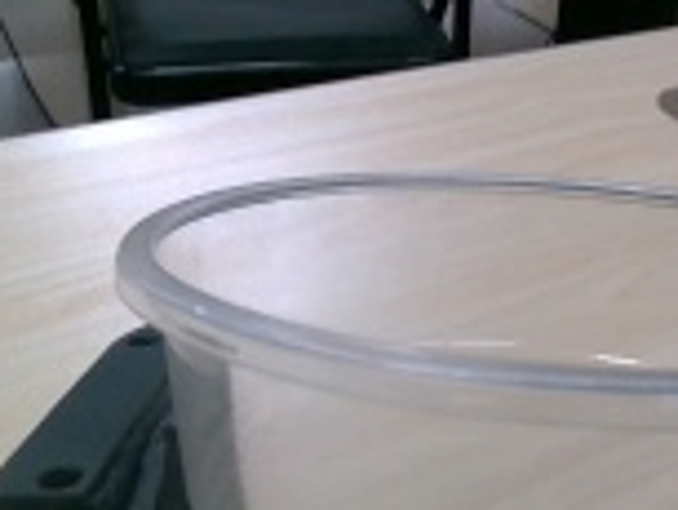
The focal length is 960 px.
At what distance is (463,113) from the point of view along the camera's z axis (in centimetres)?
40.0

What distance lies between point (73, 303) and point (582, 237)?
0.192 metres

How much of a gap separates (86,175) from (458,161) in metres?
0.134

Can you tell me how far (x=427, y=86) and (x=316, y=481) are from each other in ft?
1.205

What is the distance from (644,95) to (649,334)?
0.329 metres

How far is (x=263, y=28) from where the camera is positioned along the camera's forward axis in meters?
1.072

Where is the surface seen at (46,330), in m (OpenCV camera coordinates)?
(-0.080, 0.021, 0.271)

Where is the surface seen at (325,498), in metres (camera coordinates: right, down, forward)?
(-0.001, 0.017, 0.064)

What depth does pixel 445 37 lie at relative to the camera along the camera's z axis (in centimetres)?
112.4

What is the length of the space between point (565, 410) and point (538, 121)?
1.154ft

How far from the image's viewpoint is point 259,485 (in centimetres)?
6.8

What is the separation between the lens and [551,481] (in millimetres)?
58

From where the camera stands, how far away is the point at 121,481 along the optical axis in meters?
0.072

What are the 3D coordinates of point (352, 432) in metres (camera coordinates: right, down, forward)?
(0.001, 0.011, 0.061)

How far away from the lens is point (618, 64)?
0.452 metres

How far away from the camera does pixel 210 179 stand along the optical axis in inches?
13.59

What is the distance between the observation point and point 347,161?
36.0cm
